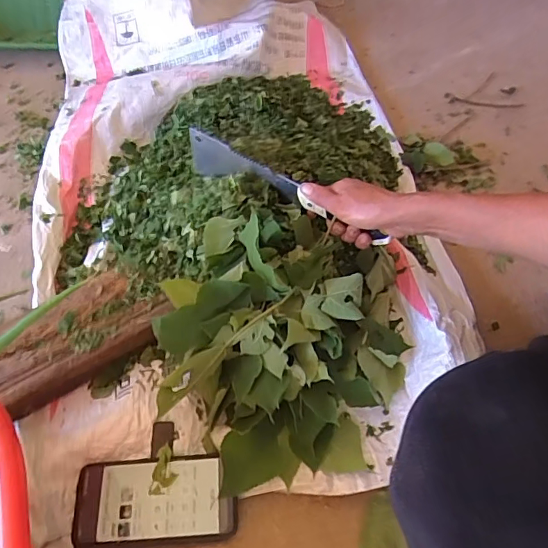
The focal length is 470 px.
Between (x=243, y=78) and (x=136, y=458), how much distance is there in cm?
63.2

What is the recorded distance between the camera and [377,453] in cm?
54.3

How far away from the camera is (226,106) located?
76.7 centimetres

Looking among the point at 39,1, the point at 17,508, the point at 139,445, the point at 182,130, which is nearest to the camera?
the point at 17,508

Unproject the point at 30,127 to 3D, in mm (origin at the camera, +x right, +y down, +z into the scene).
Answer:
(-440, -266, 830)

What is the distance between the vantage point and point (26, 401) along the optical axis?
1.776 feet

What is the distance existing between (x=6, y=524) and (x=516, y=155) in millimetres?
824

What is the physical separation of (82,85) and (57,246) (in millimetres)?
404

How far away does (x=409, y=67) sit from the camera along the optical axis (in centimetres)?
89.9

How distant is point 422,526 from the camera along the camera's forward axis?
0.654ft

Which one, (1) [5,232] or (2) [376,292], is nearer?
(2) [376,292]

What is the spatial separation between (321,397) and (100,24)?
790 millimetres

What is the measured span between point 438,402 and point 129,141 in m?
0.722

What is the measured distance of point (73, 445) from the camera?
1.753 ft

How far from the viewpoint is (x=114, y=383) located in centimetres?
58.9

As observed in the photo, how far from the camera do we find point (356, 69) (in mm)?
903

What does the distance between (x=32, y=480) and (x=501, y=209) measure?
54.2 centimetres

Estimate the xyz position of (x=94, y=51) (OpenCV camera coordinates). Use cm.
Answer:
(-35.2, -43.5, 88.7)

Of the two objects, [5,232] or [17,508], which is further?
[5,232]

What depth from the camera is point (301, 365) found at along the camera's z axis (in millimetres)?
540

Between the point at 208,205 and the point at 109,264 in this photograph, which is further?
the point at 109,264

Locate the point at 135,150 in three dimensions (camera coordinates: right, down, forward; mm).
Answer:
(-238, -212, 791)

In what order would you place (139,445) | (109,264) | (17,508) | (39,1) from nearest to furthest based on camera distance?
(17,508)
(139,445)
(109,264)
(39,1)
